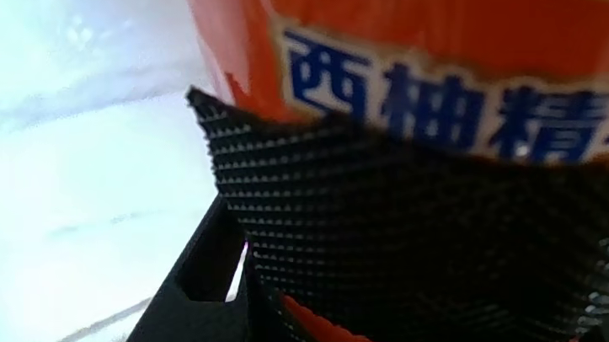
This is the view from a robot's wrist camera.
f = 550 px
Prompt: I want to know how far the point at 140,18 is from the camera.
Response: around 41.1 cm

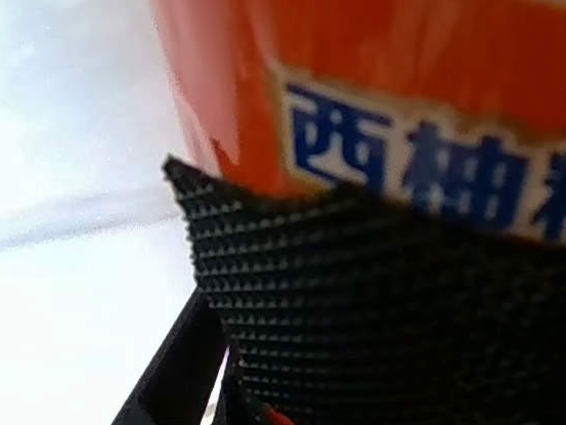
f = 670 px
Prompt: I want to know how far the point at 20,398 is from the camera.
Response: around 51.6 cm

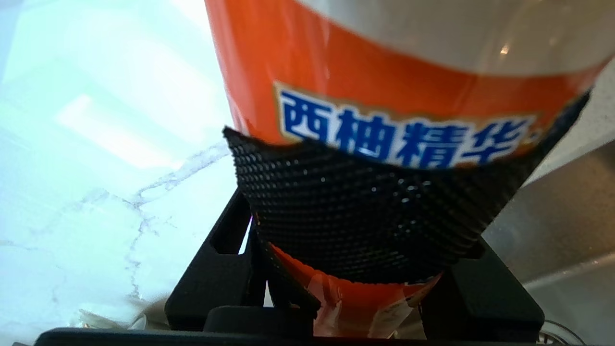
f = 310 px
Prompt: I want to know how far the point at 178,144 is from the camera.
Response: around 51.3 cm

